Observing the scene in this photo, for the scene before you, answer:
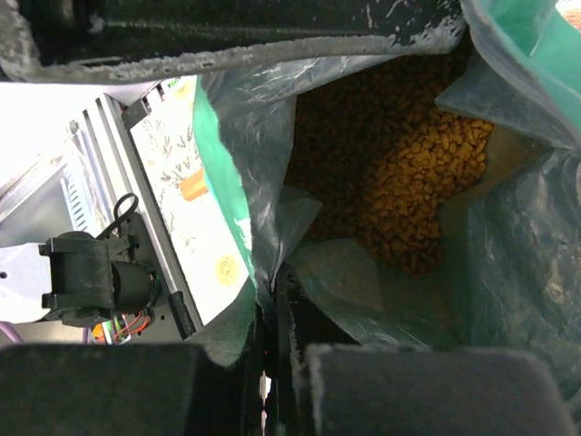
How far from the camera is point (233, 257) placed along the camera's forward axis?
0.448 meters

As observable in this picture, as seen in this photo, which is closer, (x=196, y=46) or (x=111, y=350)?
(x=111, y=350)

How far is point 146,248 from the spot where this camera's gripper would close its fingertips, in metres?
0.387

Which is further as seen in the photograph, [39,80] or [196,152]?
[196,152]

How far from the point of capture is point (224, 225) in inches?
18.11

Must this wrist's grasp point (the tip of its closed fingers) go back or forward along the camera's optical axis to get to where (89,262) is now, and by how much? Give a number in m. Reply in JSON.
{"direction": "forward", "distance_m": 0.226}

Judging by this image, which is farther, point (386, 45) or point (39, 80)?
point (386, 45)

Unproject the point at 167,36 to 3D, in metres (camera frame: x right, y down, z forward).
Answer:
(-0.021, -0.030, 0.065)

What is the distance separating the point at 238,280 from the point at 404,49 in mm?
385

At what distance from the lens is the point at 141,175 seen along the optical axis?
535 mm

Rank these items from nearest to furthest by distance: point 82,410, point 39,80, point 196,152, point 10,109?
point 82,410 < point 39,80 < point 196,152 < point 10,109

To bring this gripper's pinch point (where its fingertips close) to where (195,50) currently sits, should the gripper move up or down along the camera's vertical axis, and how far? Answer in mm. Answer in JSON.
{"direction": "up", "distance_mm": 48}

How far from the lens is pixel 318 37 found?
73 mm

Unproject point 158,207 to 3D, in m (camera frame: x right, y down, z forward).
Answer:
(-0.174, -0.014, 0.511)

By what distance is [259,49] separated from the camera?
0.229ft

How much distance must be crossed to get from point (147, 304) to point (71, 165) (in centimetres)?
28.0

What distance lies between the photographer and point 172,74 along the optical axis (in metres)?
0.065

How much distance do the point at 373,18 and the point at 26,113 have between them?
649 mm

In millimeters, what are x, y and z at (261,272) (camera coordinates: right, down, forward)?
(-8, 15, 106)

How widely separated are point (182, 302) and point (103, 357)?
45.3 centimetres

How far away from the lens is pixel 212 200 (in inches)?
18.65

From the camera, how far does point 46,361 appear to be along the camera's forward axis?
3.2cm

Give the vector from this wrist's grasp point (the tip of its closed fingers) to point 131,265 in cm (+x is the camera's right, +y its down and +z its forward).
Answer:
(-18.1, 3.6, 30.4)

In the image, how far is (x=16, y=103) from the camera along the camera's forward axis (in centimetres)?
54.2

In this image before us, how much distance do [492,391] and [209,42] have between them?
0.064 meters

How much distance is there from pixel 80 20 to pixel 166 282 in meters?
0.445

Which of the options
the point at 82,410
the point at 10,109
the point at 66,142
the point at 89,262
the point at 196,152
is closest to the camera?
the point at 82,410
